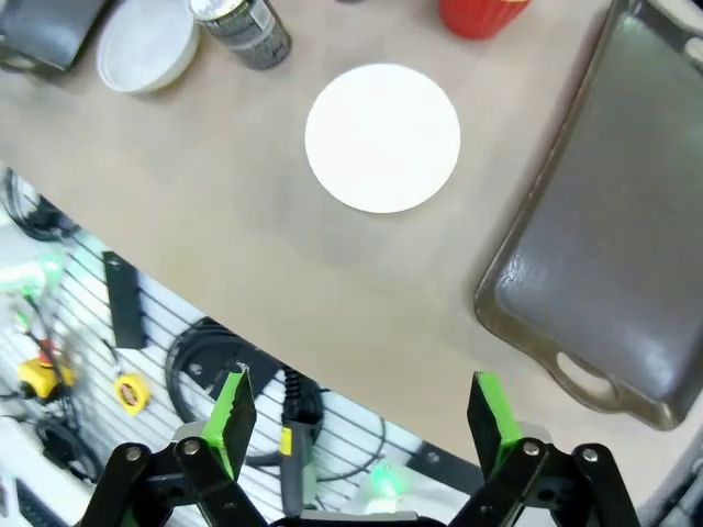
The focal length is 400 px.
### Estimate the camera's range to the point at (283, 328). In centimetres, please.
About 35.6 cm

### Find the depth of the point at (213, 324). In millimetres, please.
About 498 mm

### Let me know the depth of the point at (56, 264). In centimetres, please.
About 53.7 cm

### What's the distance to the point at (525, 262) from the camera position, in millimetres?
About 322 mm

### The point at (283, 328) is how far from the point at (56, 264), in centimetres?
About 47.9 cm

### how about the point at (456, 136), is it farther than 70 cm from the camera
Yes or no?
No

